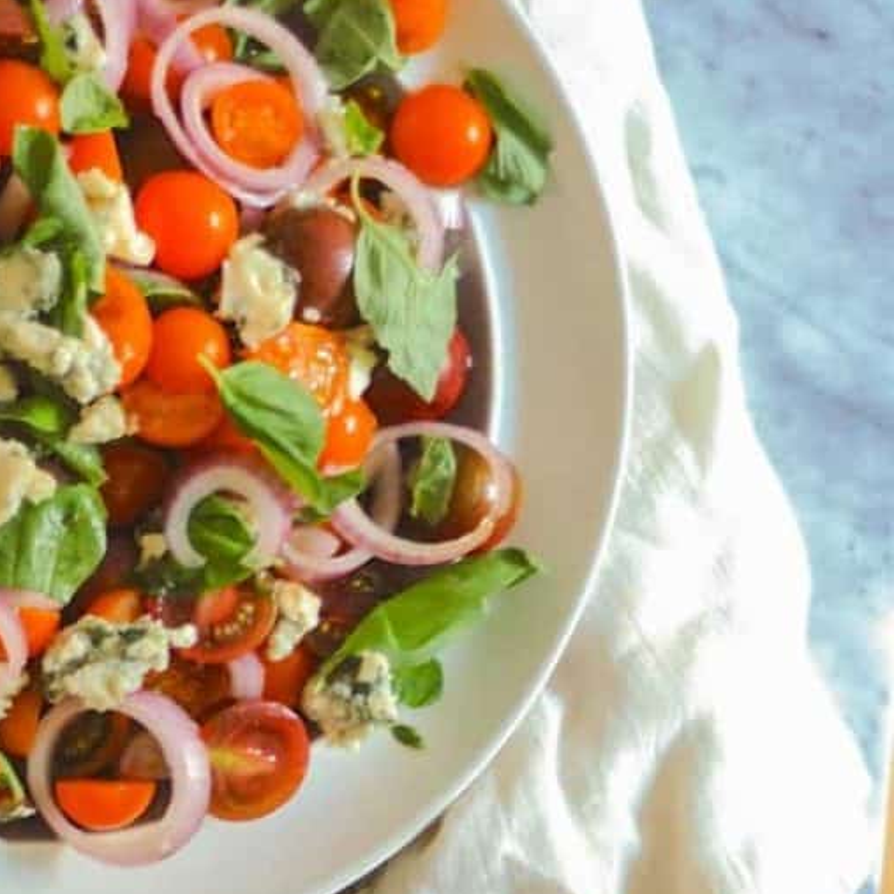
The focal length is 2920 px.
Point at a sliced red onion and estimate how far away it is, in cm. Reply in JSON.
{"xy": [178, 783], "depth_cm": 66.7}
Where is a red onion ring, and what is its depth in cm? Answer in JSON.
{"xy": [415, 545], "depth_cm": 67.9}
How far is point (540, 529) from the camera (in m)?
0.688
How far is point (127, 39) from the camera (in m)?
0.661
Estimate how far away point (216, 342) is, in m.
0.662
